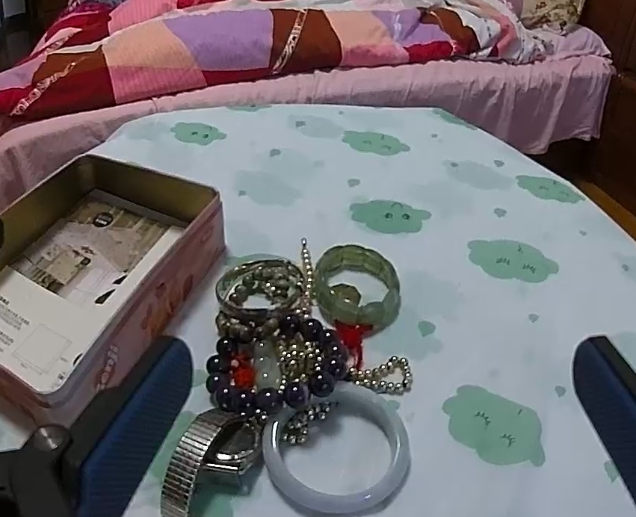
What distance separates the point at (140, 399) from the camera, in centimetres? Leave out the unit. 8.8
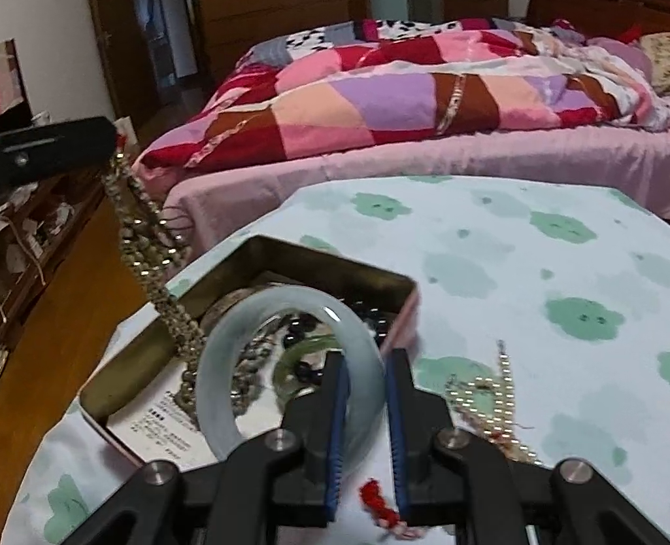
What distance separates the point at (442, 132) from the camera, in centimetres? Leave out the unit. 92.0
